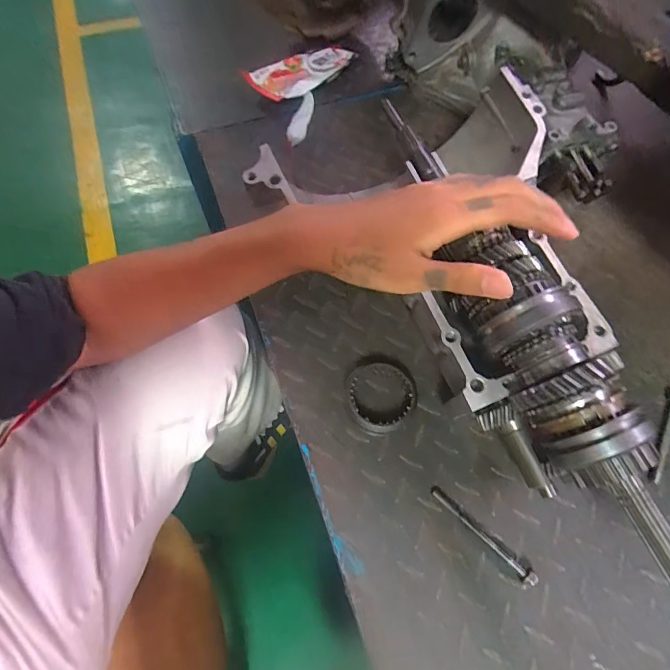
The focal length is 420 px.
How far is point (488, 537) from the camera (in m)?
0.363
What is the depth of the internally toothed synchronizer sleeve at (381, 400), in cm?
41.3
